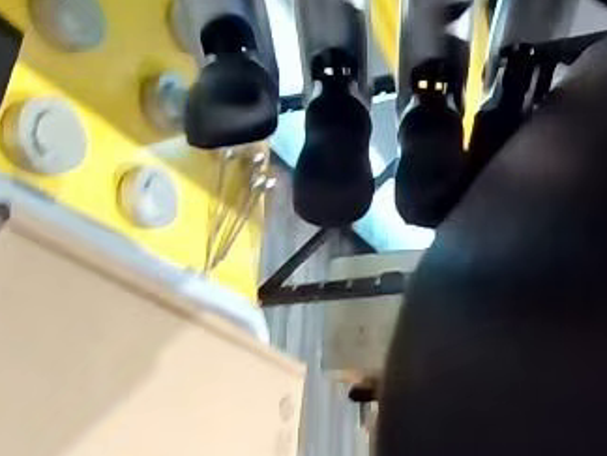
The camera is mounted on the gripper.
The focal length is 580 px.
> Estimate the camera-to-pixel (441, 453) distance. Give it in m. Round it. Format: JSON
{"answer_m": 0.07}
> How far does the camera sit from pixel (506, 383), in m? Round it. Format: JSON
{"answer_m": 0.06}
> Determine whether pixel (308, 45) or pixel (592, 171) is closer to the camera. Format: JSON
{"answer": "pixel (592, 171)"}
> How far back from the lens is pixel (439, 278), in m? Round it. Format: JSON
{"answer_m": 0.08}
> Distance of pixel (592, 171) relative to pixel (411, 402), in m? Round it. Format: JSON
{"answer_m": 0.04}
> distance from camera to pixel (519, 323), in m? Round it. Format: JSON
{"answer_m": 0.06}
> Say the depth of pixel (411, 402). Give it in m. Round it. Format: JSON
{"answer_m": 0.07}
